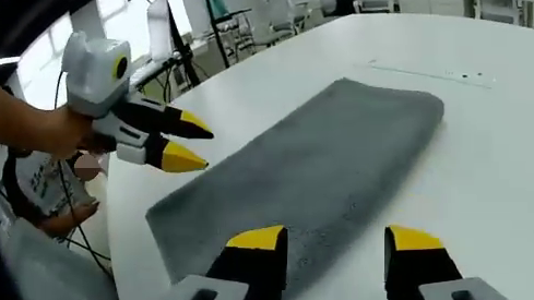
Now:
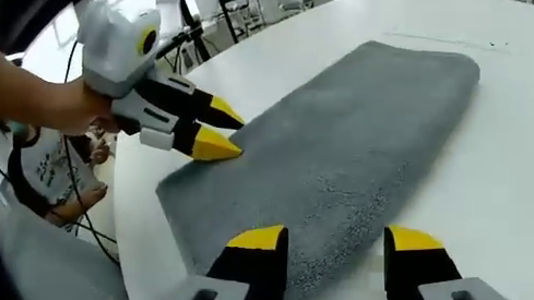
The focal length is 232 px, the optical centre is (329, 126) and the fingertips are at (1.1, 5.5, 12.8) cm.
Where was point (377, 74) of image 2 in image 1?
[345, 115]
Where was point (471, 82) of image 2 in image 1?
[434, 121]
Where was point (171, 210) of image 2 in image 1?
[160, 233]
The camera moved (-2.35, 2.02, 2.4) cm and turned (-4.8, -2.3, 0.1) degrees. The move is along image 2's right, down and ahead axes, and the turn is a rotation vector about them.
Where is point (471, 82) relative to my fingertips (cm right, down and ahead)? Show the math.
Match in image 1: (434, 121)
Lens distortion: too large to triangulate
Depth by eye: about 21.2 cm
Right of the camera: about 15.2 cm
Down from the camera: about -4.7 cm
From the fingertips = (right, down, depth) - fingertips = (15.2, -4.7, 21.2) - (1.1, 5.5, 12.8) = (14.1, -10.2, 8.4) cm
Would the fingertips close on that exact spot? no
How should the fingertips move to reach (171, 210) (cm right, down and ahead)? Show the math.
Match in image 1: (160, 233)
Lens distortion: too large to triangulate
Depth by eye: about 16.5 cm
Right of the camera: about -14.3 cm
Down from the camera: about 7.6 cm
From the fingertips = (right, down, depth) - fingertips = (-14.3, 7.6, 16.5) - (1.1, 5.5, 12.8) = (-15.4, 2.1, 3.7) cm
Would the fingertips close on that exact spot? no
